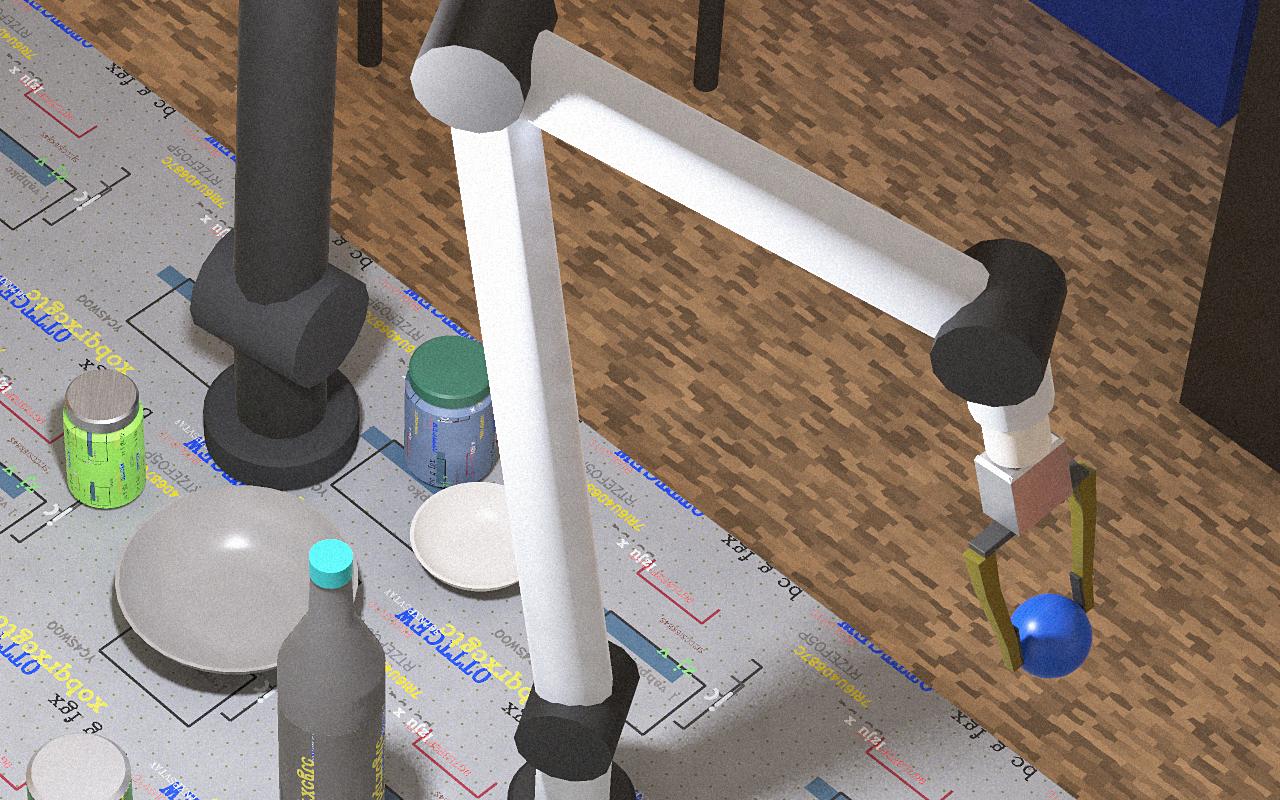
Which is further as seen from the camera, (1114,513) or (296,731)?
(1114,513)

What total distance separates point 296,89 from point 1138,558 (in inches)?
66.67

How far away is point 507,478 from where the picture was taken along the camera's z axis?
3066mm

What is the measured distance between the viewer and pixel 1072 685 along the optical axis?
463.6cm

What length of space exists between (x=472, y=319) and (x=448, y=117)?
6.991 ft

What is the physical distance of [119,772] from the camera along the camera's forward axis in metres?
3.24

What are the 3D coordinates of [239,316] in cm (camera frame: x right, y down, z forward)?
(-30.1, -6.3, 345.5)

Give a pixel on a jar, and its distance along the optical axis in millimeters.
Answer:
(449, 412), 3505 millimeters

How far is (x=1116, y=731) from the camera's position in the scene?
4.60 m

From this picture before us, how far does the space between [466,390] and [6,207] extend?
1.593 feet

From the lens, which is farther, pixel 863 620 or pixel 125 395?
pixel 863 620

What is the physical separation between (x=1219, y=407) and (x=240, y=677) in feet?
5.54

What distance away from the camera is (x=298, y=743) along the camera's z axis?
10.621ft

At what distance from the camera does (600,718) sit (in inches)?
126.75

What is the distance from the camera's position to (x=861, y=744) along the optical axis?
3.43m

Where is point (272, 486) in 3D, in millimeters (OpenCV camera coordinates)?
(-284, 67, 3557)

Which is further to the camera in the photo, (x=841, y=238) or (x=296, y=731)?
(x=296, y=731)

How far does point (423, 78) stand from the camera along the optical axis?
2.78m
